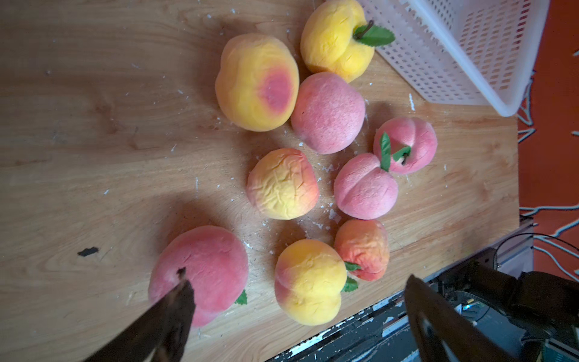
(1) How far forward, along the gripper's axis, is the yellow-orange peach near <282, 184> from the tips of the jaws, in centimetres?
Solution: About 9.6 cm.
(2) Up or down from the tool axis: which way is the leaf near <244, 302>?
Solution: Shift down.
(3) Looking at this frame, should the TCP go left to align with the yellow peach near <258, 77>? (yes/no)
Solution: Yes
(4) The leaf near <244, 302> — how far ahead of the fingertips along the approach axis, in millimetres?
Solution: Around 67 mm to go.
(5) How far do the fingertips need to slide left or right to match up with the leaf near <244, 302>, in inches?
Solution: Roughly 1.9 in left.
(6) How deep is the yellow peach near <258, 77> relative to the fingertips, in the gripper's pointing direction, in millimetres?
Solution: 113 mm from the fingertips.
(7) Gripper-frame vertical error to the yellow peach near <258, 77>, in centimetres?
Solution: The gripper should go 8.0 cm up.
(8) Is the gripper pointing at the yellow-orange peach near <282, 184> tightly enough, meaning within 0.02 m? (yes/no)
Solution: Yes
